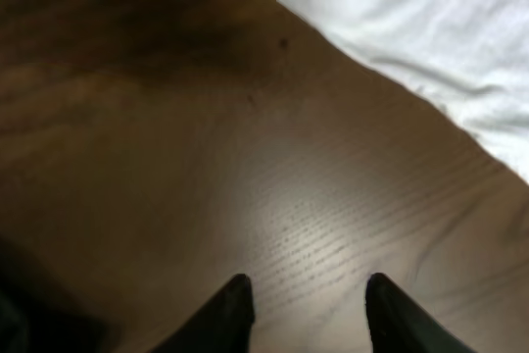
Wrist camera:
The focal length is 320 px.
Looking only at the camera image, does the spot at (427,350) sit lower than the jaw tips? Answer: yes
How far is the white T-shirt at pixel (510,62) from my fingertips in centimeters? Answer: 21.2
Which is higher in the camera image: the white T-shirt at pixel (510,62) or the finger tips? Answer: the white T-shirt at pixel (510,62)
